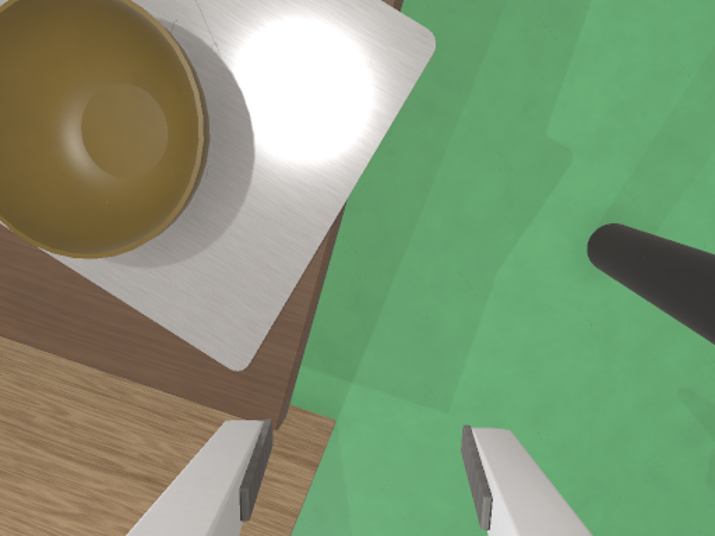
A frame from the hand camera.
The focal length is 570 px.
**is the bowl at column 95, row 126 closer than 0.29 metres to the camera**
No

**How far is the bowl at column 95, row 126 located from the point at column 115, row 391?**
0.769 metres

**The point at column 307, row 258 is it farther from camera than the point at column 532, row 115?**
No

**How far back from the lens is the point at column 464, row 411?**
1.134 metres

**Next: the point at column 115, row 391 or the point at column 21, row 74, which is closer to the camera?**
The point at column 21, row 74

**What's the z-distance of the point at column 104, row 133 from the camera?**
0.395 metres

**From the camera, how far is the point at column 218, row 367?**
0.421 metres

